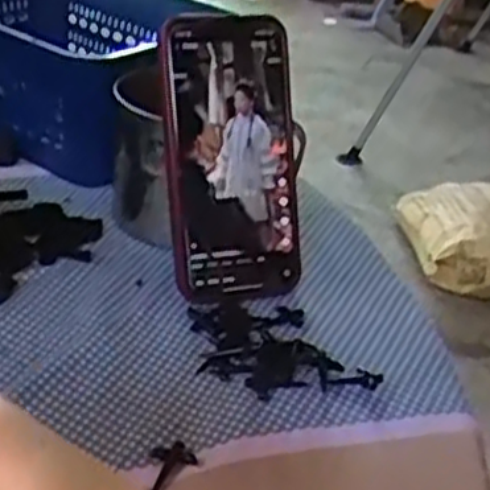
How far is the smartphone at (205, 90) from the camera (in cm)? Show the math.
Opposite edges: (219, 14), (241, 299)
True size parallel to the image plane ≈ 16.3 cm
Size in the image = sqrt((241 - 219)^2 + (299 - 14)^2) = 286 px
Focal length ≈ 900 px
Distance from the camera = focal length * true size / size in the image = 900 * 16.3 / 286 = 51.3 cm
